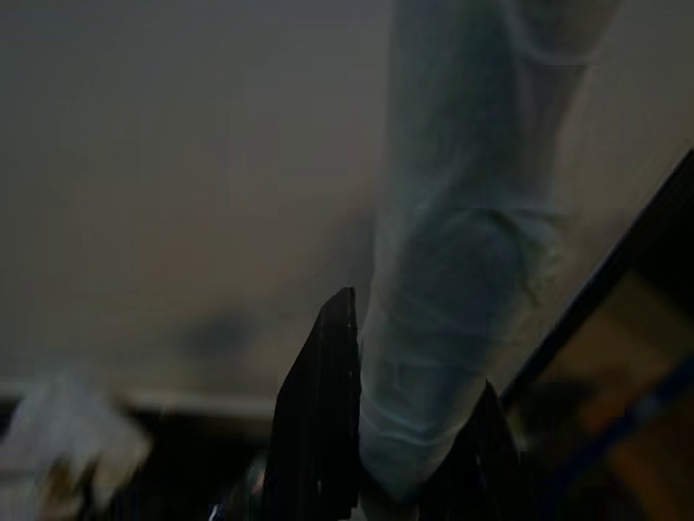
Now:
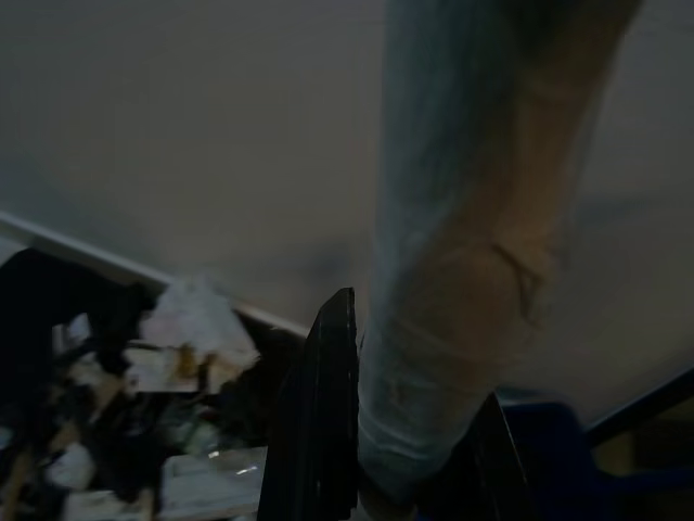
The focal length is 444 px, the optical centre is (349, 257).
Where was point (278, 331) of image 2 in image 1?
[170, 416]
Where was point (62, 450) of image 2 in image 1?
out of view
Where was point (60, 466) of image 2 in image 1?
out of view
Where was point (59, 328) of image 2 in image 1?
out of view
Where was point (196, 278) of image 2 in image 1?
[60, 378]
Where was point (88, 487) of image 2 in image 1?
out of view
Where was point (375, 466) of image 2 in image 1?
on the gripper
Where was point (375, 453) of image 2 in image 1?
on the gripper
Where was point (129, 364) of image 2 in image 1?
out of view
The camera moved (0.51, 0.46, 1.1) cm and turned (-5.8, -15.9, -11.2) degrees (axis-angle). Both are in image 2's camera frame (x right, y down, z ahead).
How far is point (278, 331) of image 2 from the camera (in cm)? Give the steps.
Match in image 1: (170, 416)
Lens distortion: small
Without the rotation = (170, 416) rotated by (5.8, 15.9, 11.2) degrees = (284, 335)
Disparity in x = 284 − 278 = 6 px, too small to triangulate
Depth by eye ≈ 71.7 cm
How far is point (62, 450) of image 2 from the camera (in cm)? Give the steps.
Match in image 1: out of view, so can't triangulate
Depth by eye ≈ 60.5 cm
